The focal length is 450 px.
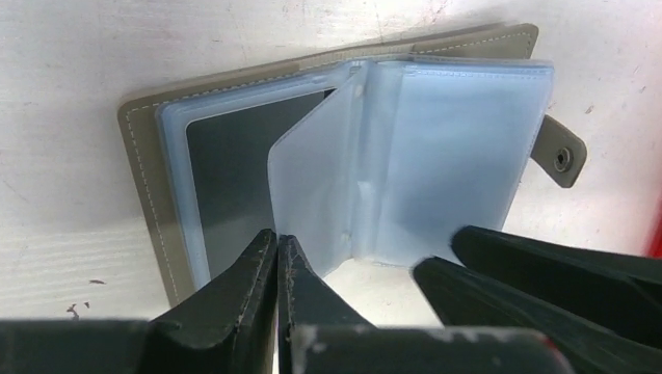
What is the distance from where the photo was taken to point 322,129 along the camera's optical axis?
153 millimetres

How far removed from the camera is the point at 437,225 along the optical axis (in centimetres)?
20.0

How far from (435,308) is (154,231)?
0.108 m

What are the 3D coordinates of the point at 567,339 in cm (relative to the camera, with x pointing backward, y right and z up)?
(-12.8, 6.5, -4.2)

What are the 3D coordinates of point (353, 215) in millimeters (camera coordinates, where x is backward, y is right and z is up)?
(-195, 9, -12)

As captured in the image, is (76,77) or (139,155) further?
(139,155)

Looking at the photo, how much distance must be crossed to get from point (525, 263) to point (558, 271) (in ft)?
0.038

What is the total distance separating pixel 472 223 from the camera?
0.199 meters

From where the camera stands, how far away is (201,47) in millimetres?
130

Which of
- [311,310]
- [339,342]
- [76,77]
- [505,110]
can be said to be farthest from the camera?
[505,110]

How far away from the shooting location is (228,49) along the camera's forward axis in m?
0.135

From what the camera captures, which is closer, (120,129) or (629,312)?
(120,129)

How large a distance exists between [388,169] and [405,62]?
43mm

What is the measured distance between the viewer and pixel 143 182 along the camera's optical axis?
0.145m

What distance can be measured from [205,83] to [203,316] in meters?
0.083

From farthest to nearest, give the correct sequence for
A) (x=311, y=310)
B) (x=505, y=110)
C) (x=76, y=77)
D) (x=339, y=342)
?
(x=505, y=110), (x=76, y=77), (x=311, y=310), (x=339, y=342)

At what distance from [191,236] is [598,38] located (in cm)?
20.9

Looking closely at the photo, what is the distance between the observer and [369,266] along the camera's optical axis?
0.779 feet

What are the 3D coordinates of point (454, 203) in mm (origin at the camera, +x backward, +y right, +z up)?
(-190, 50, -7)

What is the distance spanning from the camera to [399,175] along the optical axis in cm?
18.1

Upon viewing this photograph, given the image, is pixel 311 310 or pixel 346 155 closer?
pixel 311 310

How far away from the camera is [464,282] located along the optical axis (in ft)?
0.515
